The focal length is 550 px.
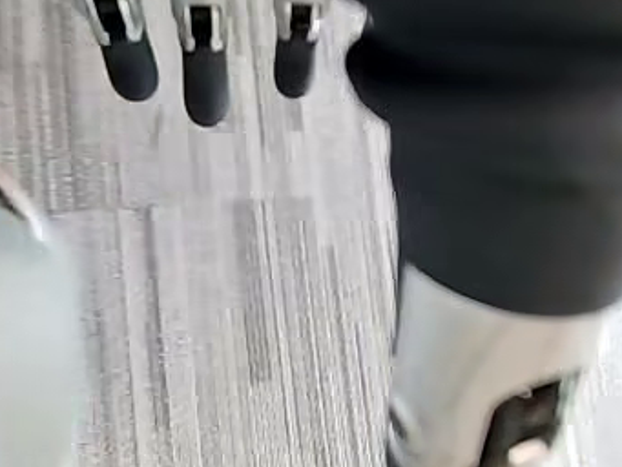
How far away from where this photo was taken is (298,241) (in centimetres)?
68.1

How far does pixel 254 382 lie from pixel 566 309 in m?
0.60

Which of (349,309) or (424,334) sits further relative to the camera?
(349,309)

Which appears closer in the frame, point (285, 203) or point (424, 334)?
point (424, 334)

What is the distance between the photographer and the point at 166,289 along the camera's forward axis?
1.910 ft

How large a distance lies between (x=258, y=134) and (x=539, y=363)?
2.002 ft

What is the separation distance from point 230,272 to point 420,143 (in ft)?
1.89

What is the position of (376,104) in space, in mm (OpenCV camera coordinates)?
(8, -15, 65)

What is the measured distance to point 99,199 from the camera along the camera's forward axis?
1.790ft

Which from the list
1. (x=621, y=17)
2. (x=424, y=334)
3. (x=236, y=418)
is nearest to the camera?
(x=621, y=17)

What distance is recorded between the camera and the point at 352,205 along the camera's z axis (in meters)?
0.73

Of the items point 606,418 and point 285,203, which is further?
point 606,418

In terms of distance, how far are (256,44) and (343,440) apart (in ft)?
1.64

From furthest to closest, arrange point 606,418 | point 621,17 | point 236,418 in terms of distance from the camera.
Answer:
point 606,418 → point 236,418 → point 621,17

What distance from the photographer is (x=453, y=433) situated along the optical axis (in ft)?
0.26

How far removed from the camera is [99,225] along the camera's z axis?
1.786 ft

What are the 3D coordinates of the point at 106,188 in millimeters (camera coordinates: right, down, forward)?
(-211, -47, 551)

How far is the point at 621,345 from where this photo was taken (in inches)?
40.82

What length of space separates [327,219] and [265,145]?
12.6 centimetres

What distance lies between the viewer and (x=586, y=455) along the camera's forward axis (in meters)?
0.96

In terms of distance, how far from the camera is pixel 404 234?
0.248ft

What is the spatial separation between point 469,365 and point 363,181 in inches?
26.78

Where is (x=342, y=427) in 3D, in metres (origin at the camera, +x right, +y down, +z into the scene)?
(0.036, 0.238, 0.702)
